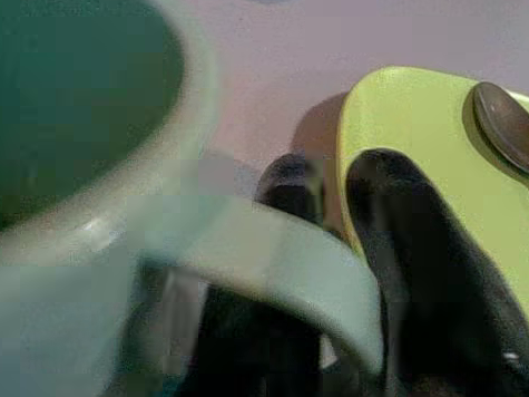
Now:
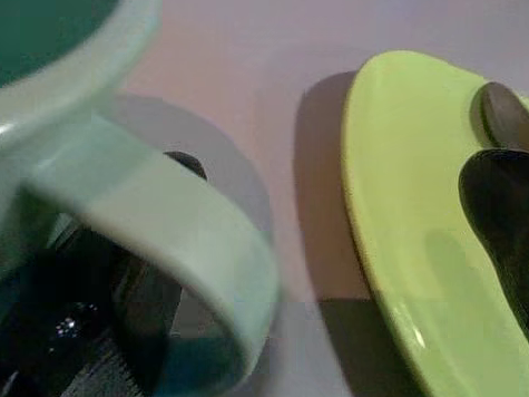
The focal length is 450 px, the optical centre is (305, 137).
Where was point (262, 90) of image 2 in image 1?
[254, 131]
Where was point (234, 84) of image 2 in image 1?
[225, 128]
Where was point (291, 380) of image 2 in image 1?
out of view
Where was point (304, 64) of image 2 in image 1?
[293, 93]
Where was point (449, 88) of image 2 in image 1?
[441, 97]
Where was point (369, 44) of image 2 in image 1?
[354, 59]
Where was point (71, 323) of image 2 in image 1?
on the gripper
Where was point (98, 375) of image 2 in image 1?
on the gripper
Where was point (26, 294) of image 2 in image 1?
on the gripper
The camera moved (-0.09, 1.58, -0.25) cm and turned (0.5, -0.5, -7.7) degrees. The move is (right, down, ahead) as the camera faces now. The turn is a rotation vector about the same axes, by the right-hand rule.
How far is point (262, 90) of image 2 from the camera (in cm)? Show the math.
Match in image 1: (254, 131)
Lens distortion: small
Without the rotation = (254, 131) rotated by (-0.5, 0.5, 7.7) degrees = (259, 128)
Shift in y = 128 - 90 = 38 px
Pixels from centre = 128 - 137 = -9 px
Depth = (focal length · move down - pixels from centre · move ahead) / shift = (450 · 1.58 - (-9) · (-0.25)) / 38 = (711 - 2.25) / 38 = 708.75 / 38 = 18.7 cm
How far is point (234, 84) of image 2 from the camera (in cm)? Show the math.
Match in image 1: (225, 128)
Lens distortion: small
Without the rotation = (225, 128) rotated by (-0.5, 0.5, 7.7) degrees = (231, 122)
Shift in y = 122 - 84 = 38 px
Pixels from centre = 122 - 137 = -15 px
Depth = (focal length · move down - pixels from centre · move ahead) / shift = (450 · 1.58 - (-15) · (-0.25)) / 38 = (711 - 3.75) / 38 = 707.25 / 38 = 18.6 cm
